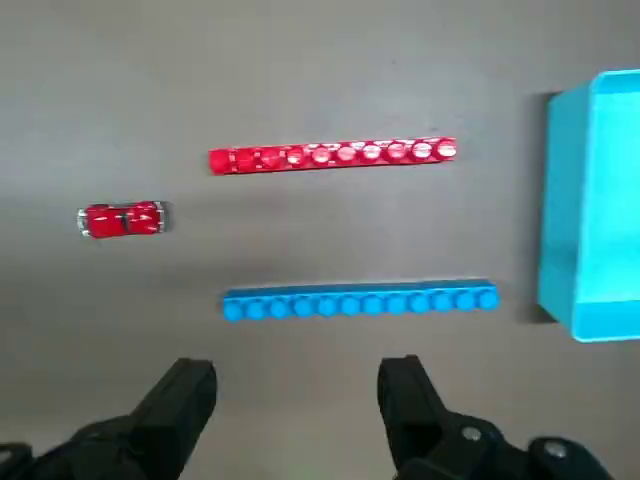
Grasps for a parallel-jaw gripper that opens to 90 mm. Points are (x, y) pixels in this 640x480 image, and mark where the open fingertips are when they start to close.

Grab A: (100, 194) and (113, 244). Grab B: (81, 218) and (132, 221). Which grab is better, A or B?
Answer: A

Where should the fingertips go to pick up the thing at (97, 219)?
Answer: [[117, 197], [124, 240]]

